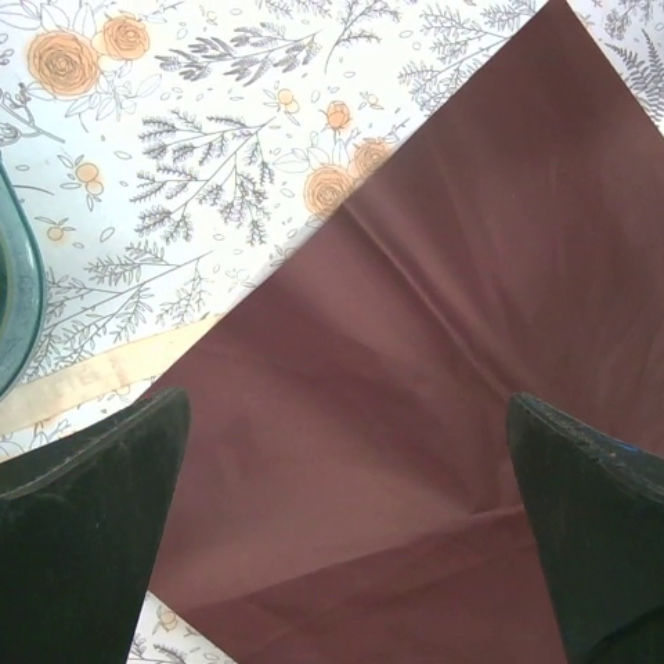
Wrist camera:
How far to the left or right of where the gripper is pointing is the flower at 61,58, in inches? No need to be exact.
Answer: 7 inches to the left.
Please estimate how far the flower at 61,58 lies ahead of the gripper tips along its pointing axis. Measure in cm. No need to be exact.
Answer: 26 centimeters.
